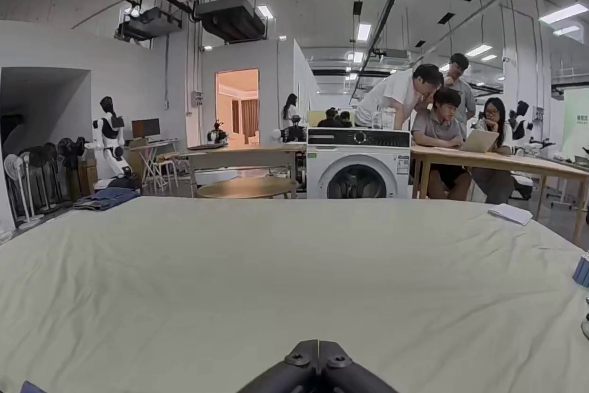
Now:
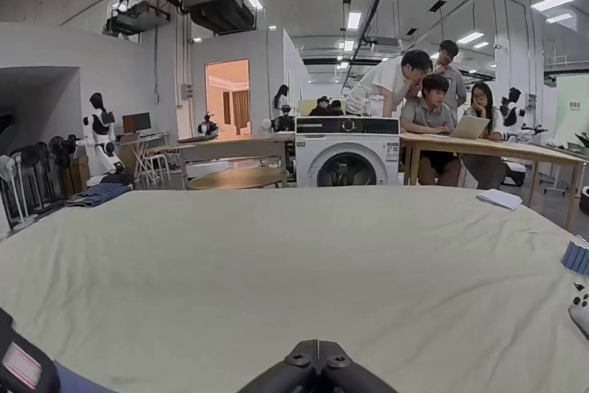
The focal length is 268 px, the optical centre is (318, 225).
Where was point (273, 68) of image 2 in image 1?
[282, 78]
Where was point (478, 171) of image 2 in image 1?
[487, 184]
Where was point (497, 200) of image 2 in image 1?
[509, 215]
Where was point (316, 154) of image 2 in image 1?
[327, 165]
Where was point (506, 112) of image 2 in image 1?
[514, 125]
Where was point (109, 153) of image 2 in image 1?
[118, 157]
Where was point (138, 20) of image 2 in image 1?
[150, 26]
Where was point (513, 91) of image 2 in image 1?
[521, 104]
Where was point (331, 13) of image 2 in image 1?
[341, 24]
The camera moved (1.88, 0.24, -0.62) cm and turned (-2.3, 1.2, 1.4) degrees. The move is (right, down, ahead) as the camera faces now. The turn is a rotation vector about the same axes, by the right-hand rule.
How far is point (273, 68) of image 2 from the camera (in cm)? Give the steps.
In image 1: (282, 78)
Lens distortion: too large to triangulate
Estimated depth ≈ 548.4 cm
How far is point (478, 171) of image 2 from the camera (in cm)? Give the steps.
In image 1: (487, 184)
Lens distortion: too large to triangulate
Estimated depth ≈ 210.1 cm
